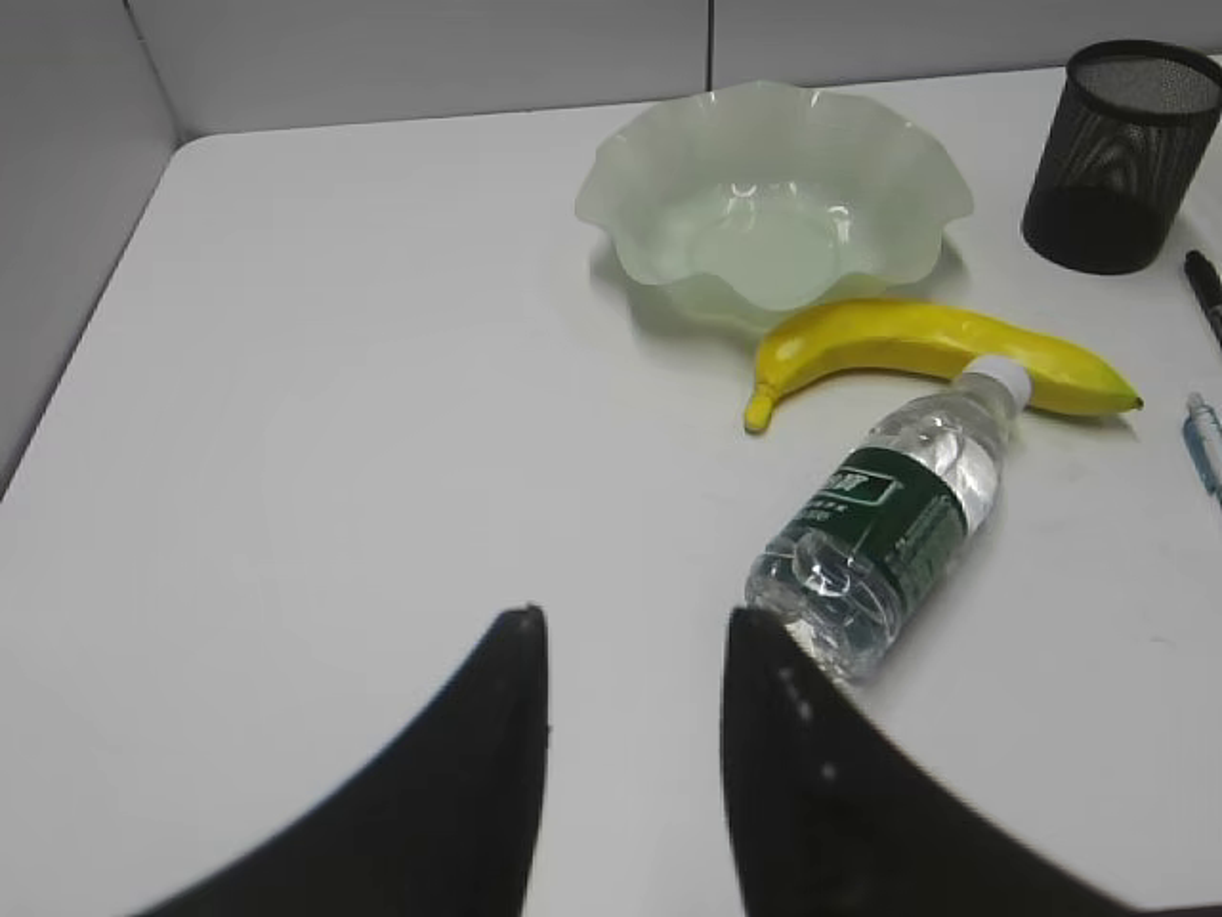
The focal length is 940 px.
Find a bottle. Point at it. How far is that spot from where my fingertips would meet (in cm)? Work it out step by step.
Where the fingertips would meet: pixel (633, 699), depth ≈ 12.0 cm
Bottle: pixel (860, 558), depth ≈ 35.0 cm
Ahead = object depth − fingertip depth = 35.0 − 12.0 = 23.0 cm
Right of the fingertips ≈ 8.9 cm
Down from the fingertips ≈ 1.5 cm
Straight-line distance = √(ahead² + right² + down²) = √(23.0² + 8.9² + 1.5²) = 24.7 cm
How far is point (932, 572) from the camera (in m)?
0.368
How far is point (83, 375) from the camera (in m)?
0.528
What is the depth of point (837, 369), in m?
0.491
